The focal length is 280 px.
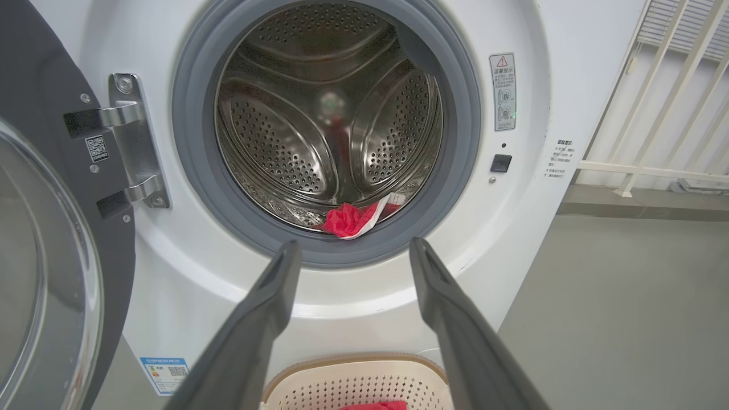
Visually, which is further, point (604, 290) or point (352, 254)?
point (604, 290)

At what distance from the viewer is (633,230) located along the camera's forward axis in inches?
50.26

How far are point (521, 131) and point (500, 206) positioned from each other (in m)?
0.101

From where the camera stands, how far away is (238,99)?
605 mm

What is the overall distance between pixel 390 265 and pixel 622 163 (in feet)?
5.458

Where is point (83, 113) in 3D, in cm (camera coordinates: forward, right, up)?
(21.3, -23.2, 8.8)

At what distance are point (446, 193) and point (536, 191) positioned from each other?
115mm

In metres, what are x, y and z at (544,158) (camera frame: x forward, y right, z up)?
(0.327, 0.216, 0.073)

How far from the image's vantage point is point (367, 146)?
0.662 m

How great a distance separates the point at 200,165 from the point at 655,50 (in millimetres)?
1802

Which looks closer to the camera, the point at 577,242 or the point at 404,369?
the point at 404,369

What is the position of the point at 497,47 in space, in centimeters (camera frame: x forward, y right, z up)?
(27.7, 13.6, 17.7)

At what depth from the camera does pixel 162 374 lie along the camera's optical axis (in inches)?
17.52

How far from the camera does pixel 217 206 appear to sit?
328 mm

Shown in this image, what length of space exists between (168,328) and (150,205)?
197 mm

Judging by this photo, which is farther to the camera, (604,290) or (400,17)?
(604,290)

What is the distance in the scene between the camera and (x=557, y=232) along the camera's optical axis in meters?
1.207

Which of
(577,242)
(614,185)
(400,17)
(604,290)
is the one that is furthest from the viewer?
(614,185)

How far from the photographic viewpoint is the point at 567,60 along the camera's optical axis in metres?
0.274

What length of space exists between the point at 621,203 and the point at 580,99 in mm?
1509

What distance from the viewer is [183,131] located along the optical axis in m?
0.281

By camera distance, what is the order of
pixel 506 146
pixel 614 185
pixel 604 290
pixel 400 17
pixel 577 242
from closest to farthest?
pixel 400 17, pixel 506 146, pixel 604 290, pixel 577 242, pixel 614 185

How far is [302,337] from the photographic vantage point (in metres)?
0.433
